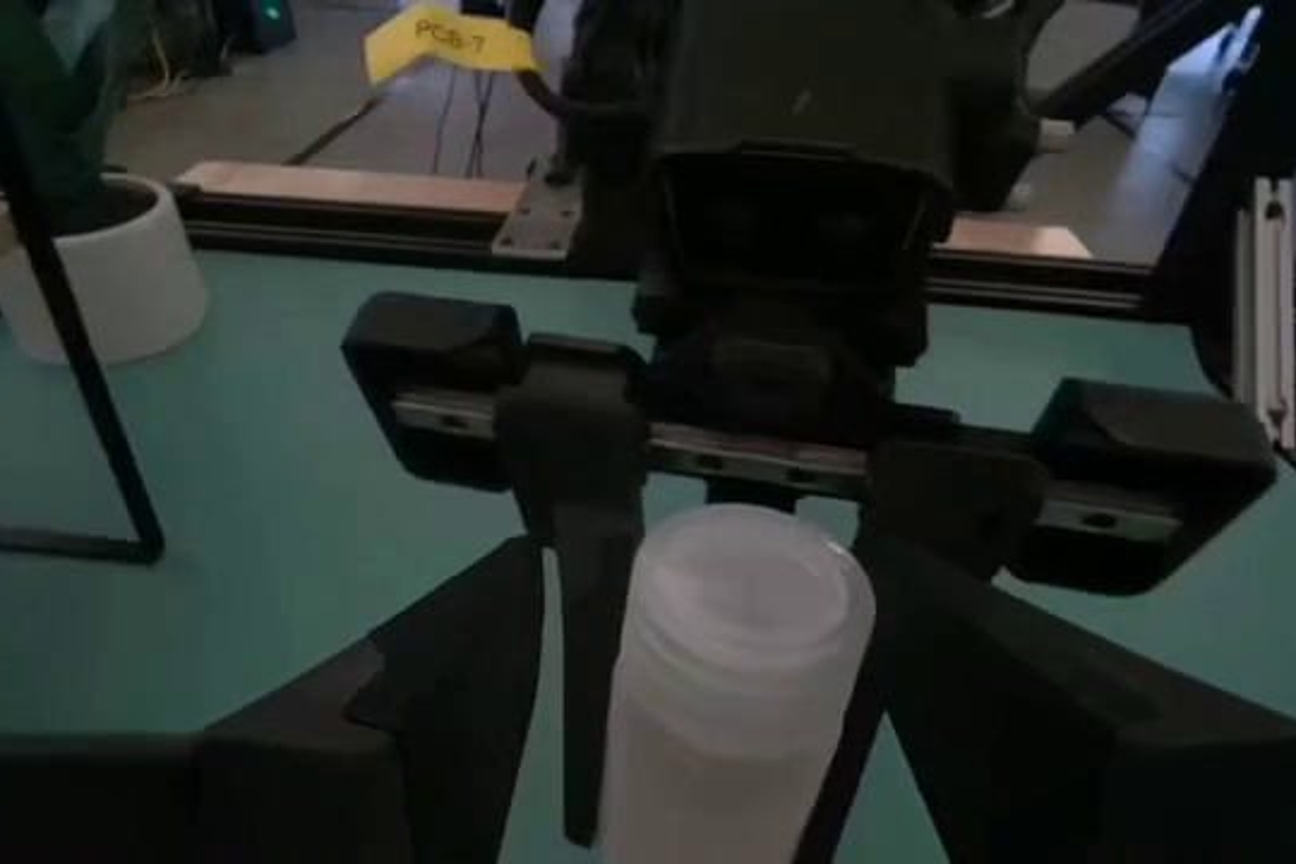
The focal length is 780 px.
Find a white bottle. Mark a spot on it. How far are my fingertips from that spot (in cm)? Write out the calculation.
Where the fingertips would meet: pixel (705, 575), depth ≈ 11.0 cm
White bottle: pixel (747, 632), depth ≈ 9.2 cm
Forward = object depth - fingertip depth = 9.2 - 11.0 = -1.8 cm
Right of the fingertips ≈ 0.3 cm
Down from the fingertips ≈ 0.4 cm
Straight-line distance = √(forward² + right² + down²) = √((-1.8)² + 0.3² + 0.4²) = 1.9 cm
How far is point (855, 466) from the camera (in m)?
0.160
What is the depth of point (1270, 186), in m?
0.426
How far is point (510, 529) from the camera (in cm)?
33.1
